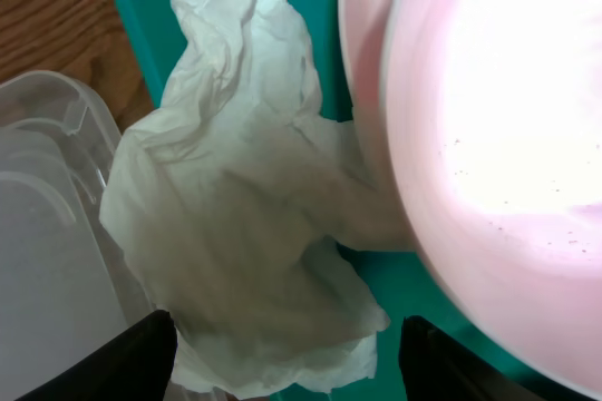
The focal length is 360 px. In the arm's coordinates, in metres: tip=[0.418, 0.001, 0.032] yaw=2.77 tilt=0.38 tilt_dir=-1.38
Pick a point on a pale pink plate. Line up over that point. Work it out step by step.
Pale pink plate: at (514, 93)
Spot straight below the gripper: (288, 321)
Offset right in the picture ≈ 0.059 m
Offset up in the picture ≈ 0.063 m
Picture right, in the arm's axes = (cos(yaw), sin(yaw)) = (cos(2.77), sin(2.77)) = (-0.932, 0.363)
Picture up, in the arm's axes = (-sin(yaw), cos(yaw)) = (-0.363, -0.932)
Move = offset right · picture right + offset up · picture up = 0.059 · (-0.932, 0.363) + 0.063 · (-0.363, -0.932) = (-0.078, -0.037) m
Target = tip + move = (0.418, 0.001) + (-0.078, -0.037) = (0.340, -0.036) m
Distance to move = √((-0.078)² + (-0.037)²) = 0.086 m
Already lined up (within 0.02 m)? 0.086 ≥ 0.02, so no
